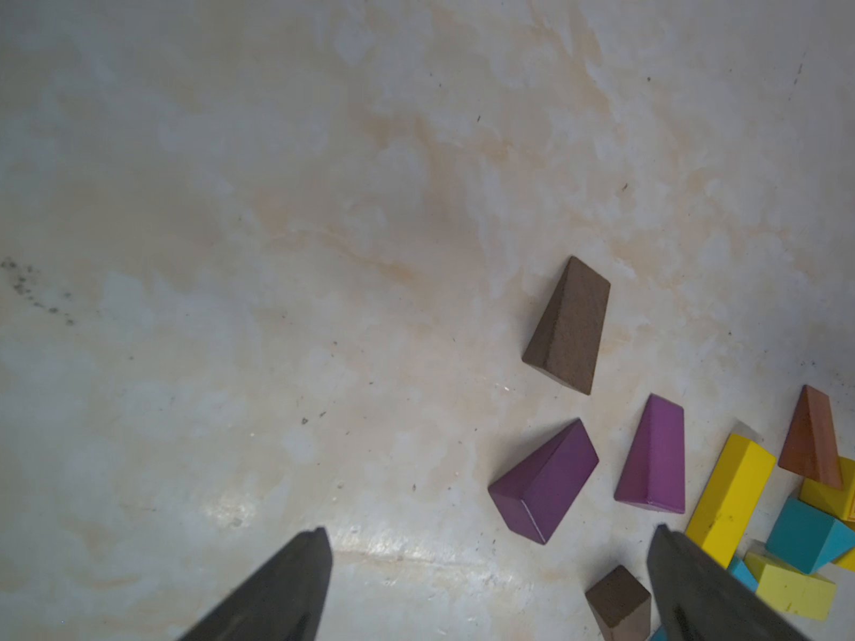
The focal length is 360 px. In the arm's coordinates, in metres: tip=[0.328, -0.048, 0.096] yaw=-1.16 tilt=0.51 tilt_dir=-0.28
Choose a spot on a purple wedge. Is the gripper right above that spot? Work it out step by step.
Purple wedge: at (545, 482)
Where the gripper would land: (421, 436)
Error right in the picture ≈ 0.059 m
Error up in the picture ≈ -0.024 m
Picture right, in the arm's axes = (cos(yaw), sin(yaw)) = (cos(-1.16), sin(-1.16)) = (0.399, -0.917)
Picture up, in the arm's axes = (-sin(yaw), cos(yaw)) = (0.917, 0.399)
Move = error right · picture right + error up · picture up = 0.059 · (0.399, -0.917) + (-0.024) · (0.917, 0.399) = (0.002, -0.064) m
New position = tip + move = (0.328, -0.048) + (0.002, -0.064) = (0.330, -0.112) m
Distance to move = √(0.002² + (-0.064)²) = 0.064 m
Lined up (within 0.02 m)? 0.064 ≥ 0.02, so no
